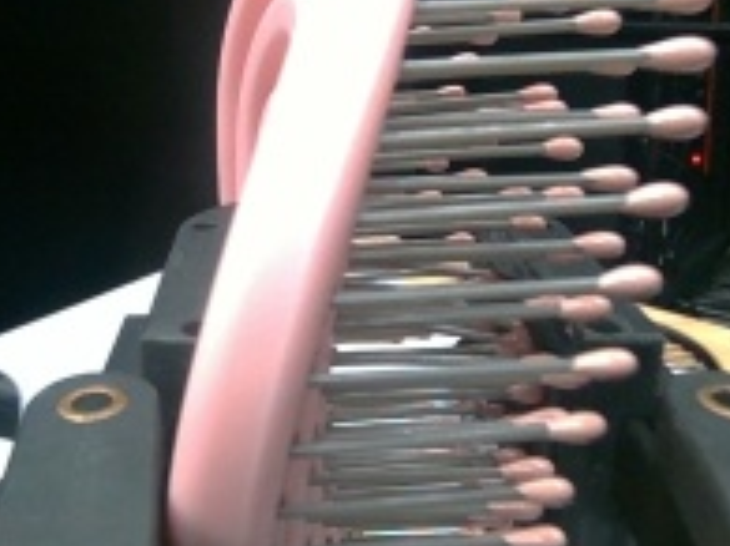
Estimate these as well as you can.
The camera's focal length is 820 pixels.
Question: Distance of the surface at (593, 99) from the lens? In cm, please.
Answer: 158.4 cm.

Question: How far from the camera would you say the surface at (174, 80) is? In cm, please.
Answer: 133.5 cm.

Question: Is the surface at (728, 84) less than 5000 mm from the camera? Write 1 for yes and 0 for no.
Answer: 1

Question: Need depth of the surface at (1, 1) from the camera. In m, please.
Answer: 1.094 m.

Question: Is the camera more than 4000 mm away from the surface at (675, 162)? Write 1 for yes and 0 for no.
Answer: 0

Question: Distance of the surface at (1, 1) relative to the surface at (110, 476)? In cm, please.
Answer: 121.6 cm.

